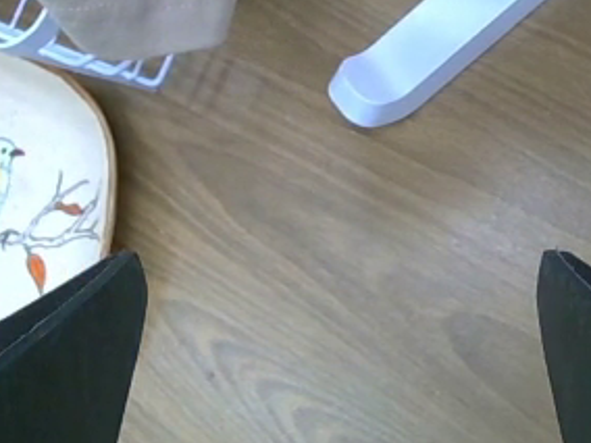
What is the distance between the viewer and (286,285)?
370 mm

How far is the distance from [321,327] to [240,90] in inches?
4.80

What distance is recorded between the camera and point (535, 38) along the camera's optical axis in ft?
1.112

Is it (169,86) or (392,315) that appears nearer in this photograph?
(392,315)

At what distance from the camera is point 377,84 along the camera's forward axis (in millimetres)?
342

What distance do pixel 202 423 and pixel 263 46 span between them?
177mm

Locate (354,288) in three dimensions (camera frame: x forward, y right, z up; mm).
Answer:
(356, 26, -28)

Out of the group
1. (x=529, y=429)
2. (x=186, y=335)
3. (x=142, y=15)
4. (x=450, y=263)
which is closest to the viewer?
(x=142, y=15)

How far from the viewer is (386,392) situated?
0.343 m

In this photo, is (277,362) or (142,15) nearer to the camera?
(142,15)

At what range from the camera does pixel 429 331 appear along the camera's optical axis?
33.9 centimetres

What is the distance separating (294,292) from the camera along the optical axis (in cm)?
36.8

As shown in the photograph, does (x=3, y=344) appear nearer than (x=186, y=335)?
Yes

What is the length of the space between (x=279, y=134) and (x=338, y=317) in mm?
90

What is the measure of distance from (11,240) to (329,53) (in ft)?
0.614

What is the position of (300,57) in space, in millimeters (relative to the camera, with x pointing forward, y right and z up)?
(387, 3, 78)

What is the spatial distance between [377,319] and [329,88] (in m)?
0.101

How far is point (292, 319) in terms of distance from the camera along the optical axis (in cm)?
36.6

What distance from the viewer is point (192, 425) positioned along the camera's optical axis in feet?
1.241

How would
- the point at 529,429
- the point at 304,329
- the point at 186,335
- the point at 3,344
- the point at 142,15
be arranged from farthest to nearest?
the point at 186,335 > the point at 304,329 > the point at 529,429 > the point at 142,15 > the point at 3,344

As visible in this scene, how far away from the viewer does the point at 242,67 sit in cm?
39.9

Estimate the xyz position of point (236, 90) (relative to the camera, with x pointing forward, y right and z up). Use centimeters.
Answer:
(39.8, -2.8, 6.4)

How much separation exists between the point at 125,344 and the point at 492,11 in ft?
0.792
